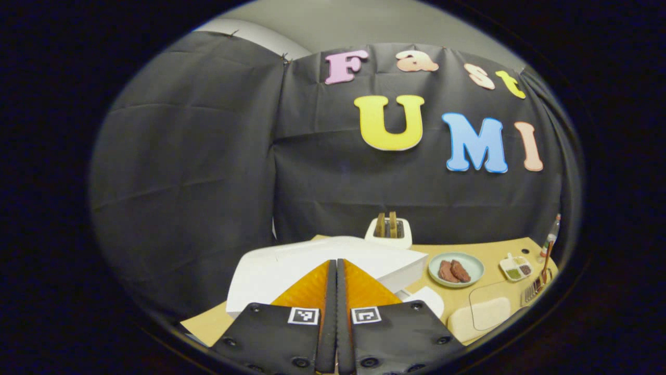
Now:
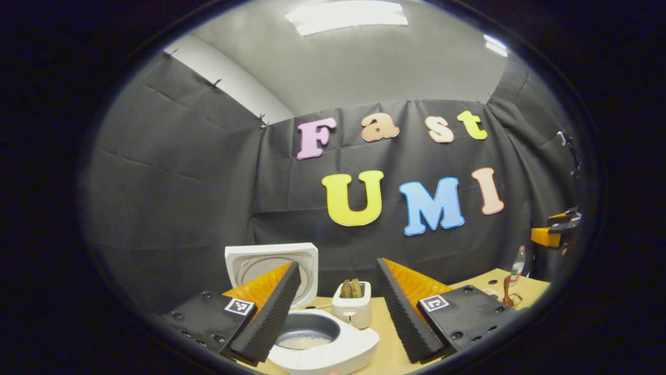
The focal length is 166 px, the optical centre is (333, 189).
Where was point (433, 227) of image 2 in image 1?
[476, 166]
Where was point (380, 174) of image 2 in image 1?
[420, 99]
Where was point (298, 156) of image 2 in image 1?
[327, 81]
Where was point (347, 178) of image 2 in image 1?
[383, 100]
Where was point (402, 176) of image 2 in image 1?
[444, 108]
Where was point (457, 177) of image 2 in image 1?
[501, 122]
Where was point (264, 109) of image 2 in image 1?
[286, 51]
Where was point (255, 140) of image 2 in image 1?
[278, 74]
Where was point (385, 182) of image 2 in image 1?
[426, 110]
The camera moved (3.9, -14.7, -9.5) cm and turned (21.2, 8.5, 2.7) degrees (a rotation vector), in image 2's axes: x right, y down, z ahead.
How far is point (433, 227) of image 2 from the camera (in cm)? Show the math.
Same point in image 1: (476, 166)
Lens distortion: too large to triangulate
Estimated depth: about 72.9 cm
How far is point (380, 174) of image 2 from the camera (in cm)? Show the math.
Same point in image 1: (420, 99)
Lens distortion: too large to triangulate
Estimated depth: about 91.7 cm
